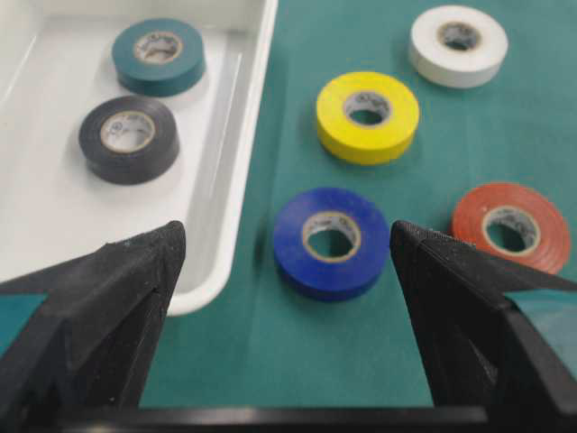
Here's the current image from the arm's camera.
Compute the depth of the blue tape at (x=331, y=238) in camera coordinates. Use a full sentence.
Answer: Looking through the camera, the blue tape at (x=331, y=238) is about 380 millimetres away.
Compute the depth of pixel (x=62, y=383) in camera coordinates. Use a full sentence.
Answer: Looking through the camera, pixel (x=62, y=383) is about 98 millimetres away.
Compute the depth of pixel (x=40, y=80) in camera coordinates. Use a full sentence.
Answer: Looking through the camera, pixel (x=40, y=80) is about 448 millimetres away.
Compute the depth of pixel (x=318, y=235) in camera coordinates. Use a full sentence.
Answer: Looking through the camera, pixel (x=318, y=235) is about 381 millimetres away.
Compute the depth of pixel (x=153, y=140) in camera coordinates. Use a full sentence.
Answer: Looking through the camera, pixel (x=153, y=140) is about 394 millimetres away.
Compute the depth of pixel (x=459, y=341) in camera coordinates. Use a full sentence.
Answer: Looking through the camera, pixel (x=459, y=341) is about 131 millimetres away.
